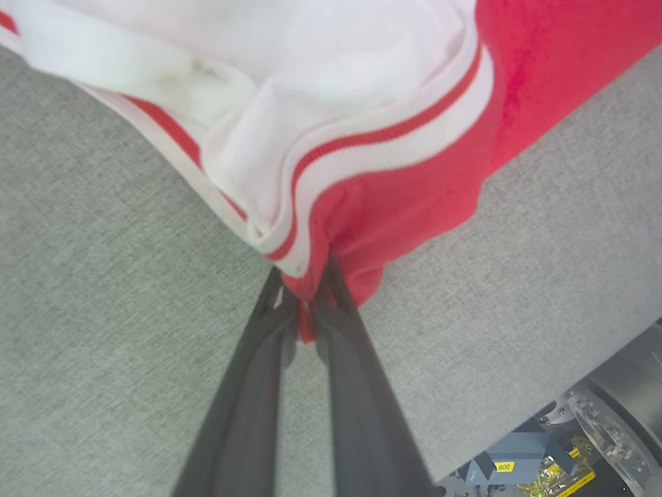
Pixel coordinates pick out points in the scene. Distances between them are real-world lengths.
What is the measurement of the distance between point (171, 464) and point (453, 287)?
143mm

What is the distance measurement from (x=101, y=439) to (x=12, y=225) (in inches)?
3.63

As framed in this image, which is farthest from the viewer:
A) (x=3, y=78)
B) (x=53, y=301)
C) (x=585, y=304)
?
(x=585, y=304)

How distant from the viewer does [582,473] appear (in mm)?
499

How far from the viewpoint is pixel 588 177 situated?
0.438 feet

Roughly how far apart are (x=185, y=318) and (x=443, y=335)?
106 mm

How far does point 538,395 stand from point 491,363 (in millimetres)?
44

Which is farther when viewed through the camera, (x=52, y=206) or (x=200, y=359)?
(x=200, y=359)

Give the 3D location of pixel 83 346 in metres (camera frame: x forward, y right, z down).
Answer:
(0.123, -0.093, 0.037)

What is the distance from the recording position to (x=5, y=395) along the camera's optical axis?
0.411 feet

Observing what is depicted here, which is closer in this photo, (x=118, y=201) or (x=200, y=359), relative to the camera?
(x=118, y=201)

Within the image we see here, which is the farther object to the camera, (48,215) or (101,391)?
(101,391)

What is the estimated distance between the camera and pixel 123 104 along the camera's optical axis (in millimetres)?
97

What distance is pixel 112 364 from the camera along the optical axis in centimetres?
12.6

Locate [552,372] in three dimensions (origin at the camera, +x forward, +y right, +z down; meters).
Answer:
(0.172, 0.113, 0.063)

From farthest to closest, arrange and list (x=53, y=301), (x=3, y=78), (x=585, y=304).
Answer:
1. (x=585, y=304)
2. (x=53, y=301)
3. (x=3, y=78)

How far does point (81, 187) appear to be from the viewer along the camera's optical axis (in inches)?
4.24

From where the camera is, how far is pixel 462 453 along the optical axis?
0.181 meters

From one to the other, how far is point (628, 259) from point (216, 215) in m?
0.182

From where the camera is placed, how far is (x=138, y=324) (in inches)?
4.85

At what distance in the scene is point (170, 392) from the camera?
0.133 m

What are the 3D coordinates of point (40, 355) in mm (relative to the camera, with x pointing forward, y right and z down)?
(122, -110, 41)

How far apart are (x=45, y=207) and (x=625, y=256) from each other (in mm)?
237
